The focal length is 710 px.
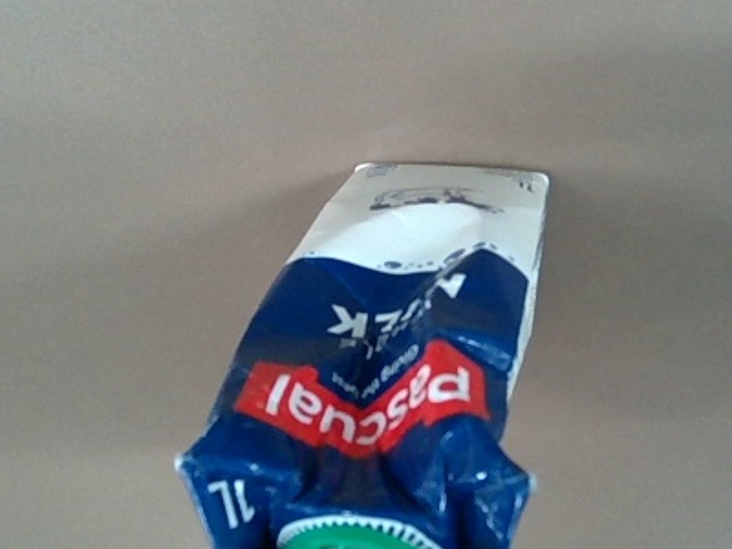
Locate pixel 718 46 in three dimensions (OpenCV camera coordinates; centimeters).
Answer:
(12.6, -8.2, 24.8)

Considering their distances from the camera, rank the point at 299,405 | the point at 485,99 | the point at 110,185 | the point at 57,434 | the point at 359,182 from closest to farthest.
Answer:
the point at 299,405 → the point at 359,182 → the point at 485,99 → the point at 110,185 → the point at 57,434

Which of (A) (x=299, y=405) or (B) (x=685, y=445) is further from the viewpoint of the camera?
(B) (x=685, y=445)

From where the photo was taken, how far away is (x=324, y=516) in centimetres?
11.0

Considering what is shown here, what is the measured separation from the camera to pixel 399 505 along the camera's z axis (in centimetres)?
11.1

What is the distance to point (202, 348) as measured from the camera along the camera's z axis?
0.313 m

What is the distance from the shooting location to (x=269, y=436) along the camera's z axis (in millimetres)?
117

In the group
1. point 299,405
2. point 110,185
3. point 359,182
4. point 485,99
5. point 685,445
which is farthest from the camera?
point 685,445

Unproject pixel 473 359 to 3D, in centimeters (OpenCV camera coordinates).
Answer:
(2.0, 1.6, 13.0)

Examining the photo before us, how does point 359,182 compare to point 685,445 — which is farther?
point 685,445

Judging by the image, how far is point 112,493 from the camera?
349 millimetres

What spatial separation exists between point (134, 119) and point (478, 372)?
0.198 meters

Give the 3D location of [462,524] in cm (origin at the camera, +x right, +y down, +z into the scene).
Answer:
(1.5, 4.0, 11.1)

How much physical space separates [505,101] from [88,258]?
18.0cm

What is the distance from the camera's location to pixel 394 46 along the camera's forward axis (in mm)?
258

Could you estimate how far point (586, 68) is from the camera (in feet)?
0.836

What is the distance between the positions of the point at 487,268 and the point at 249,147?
0.476 feet

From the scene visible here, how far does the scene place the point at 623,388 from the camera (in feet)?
1.002

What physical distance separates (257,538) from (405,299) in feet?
0.207

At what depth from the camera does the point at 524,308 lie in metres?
0.151

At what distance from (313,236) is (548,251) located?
0.131 metres
